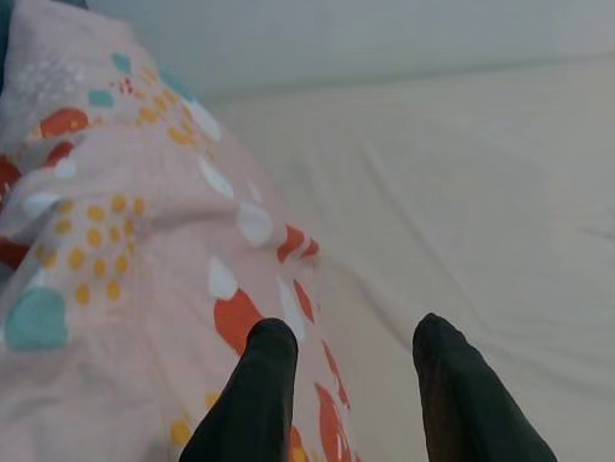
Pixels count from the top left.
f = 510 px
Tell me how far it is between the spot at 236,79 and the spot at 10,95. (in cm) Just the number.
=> 59.1
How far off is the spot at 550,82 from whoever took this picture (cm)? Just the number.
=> 87.6
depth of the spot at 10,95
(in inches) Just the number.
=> 14.1
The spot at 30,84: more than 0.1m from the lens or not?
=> yes
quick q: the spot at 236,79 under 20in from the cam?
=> no
